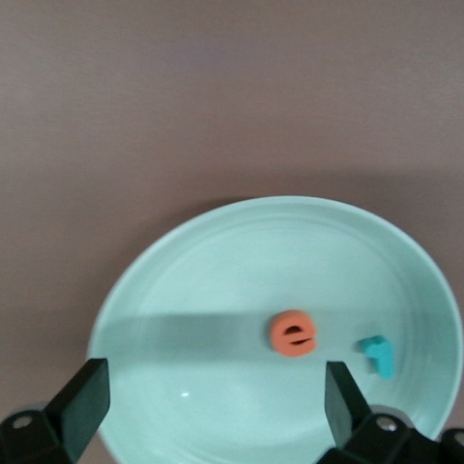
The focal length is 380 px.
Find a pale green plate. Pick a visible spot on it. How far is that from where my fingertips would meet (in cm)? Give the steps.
Where the fingertips would meet: pixel (220, 369), depth: about 16.4 cm
Pale green plate: pixel (205, 393), depth: about 22.3 cm
Forward = object depth - fingertip depth = 22.3 - 16.4 = 5.9 cm
Right of the fingertips: about -1.3 cm
Down from the fingertips: about 3.6 cm
Distance = sqrt(forward^2 + right^2 + down^2) = sqrt(5.9^2 + (-1.3)^2 + 3.6^2) = 7.0 cm
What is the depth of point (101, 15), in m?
0.173
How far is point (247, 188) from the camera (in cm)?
19.7
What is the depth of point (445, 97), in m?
0.191
